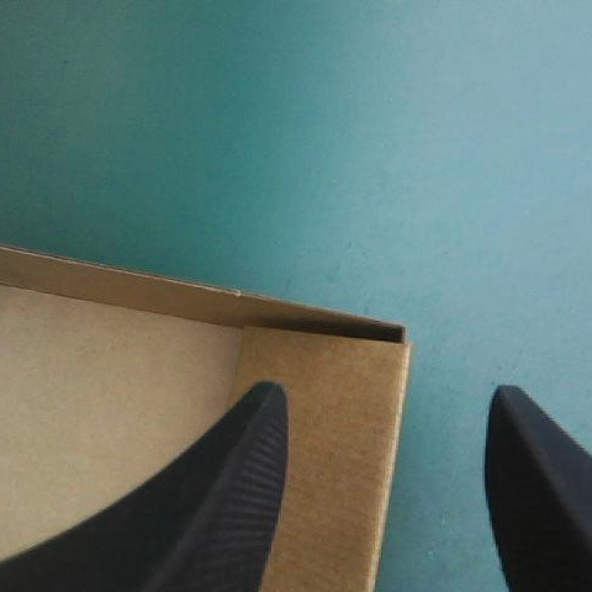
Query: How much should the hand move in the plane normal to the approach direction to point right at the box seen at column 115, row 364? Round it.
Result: left 14 centimeters / down 9 centimeters
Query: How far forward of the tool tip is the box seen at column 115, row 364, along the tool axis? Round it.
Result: 18 centimeters
